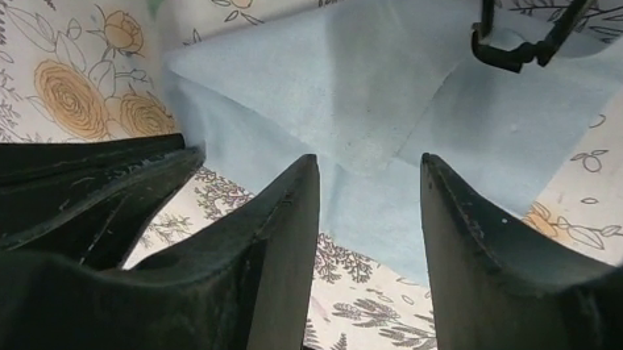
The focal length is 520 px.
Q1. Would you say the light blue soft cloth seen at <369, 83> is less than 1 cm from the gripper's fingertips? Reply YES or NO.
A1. NO

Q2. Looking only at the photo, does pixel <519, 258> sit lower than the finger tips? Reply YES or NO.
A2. YES

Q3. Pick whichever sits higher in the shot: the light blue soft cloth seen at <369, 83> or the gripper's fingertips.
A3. the light blue soft cloth seen at <369, 83>

